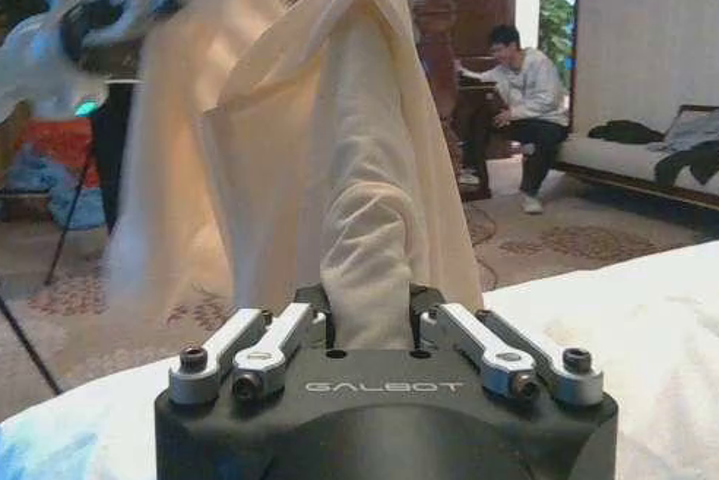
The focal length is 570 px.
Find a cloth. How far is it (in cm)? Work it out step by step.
Pixel: (617, 130)
Endpoints: (593, 127), (662, 136)
Apparent size = √((662 - 593)² + (136 - 127)²) = 70 px
Real size ≈ 45.8 cm
Distance = focal length · real size / apparent size = 570 · 45.8 / 70 = 372.9 cm
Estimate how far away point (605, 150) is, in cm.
353.4
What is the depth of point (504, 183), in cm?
438.7
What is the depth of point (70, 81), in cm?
53.4
